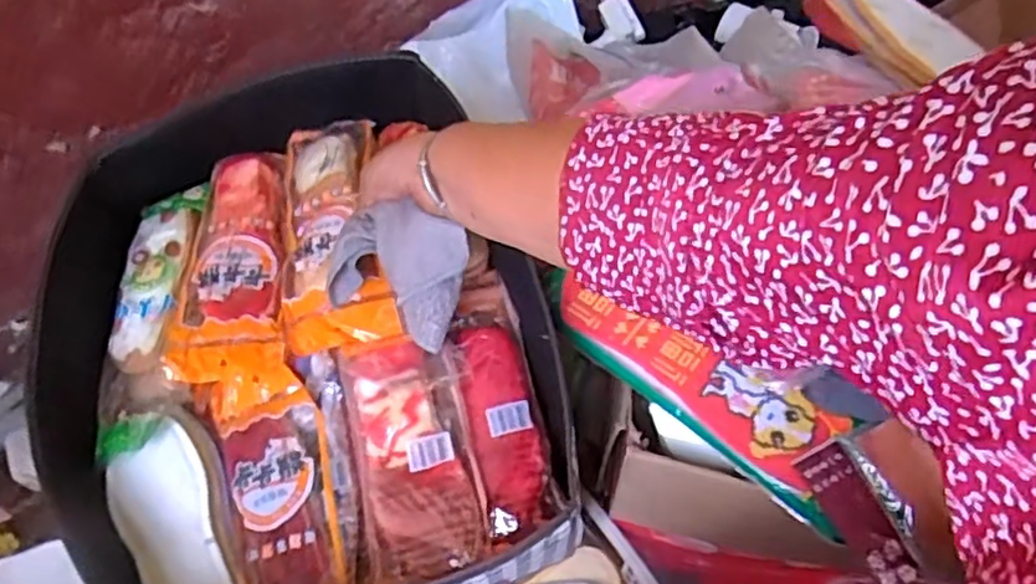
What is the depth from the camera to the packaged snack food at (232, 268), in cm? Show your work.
Opposite edges: (227, 157), (225, 356)
True size across the line of sight ~ 16.5 cm
Size in pixels = sqrt((227 - 225)**2 + (356 - 157)**2) = 199 px
Focal length ~ 770 px
Distance = focal length * true size / size in pixels = 770 * 16.5 / 199 = 63.8 cm
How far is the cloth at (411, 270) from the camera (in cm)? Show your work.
Opposite edges: (337, 238), (460, 297)
True size across the line of sight ~ 10.2 cm
Size in pixels = sqrt((460 - 337)**2 + (297 - 238)**2) = 136 px
Distance = focal length * true size / size in pixels = 770 * 10.2 / 136 = 57.7 cm
